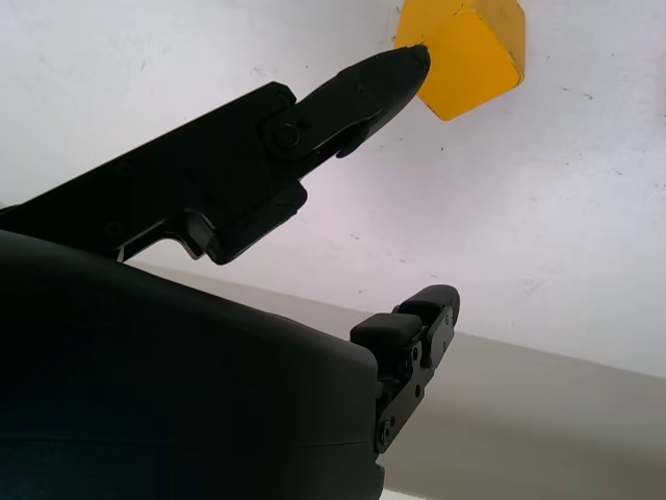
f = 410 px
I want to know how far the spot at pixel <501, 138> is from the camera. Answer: As far as I can tell, the spot at pixel <501, 138> is 11.3 inches from the camera.
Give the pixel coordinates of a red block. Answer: This image doesn't seem to have a red block in it.
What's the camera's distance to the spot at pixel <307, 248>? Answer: Measured from the camera, the spot at pixel <307, 248> is 19.7 inches away.
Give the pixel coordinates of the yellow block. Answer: <472, 56>
